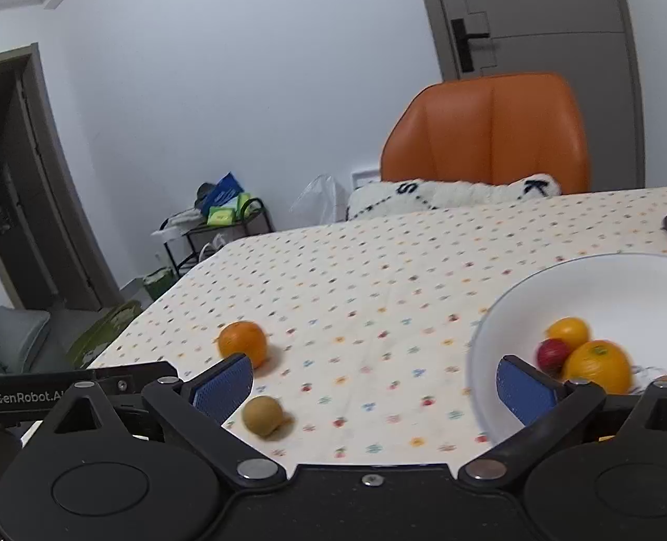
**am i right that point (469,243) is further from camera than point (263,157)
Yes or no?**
no

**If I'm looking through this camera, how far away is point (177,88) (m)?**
1.87 m

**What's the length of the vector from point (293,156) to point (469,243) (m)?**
1.61 m

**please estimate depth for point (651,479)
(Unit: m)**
0.04 m

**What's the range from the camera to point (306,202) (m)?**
1.66 m

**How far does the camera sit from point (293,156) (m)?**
1.87 m

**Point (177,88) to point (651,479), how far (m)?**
2.30 m

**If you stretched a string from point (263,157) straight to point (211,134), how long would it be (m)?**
0.34 m

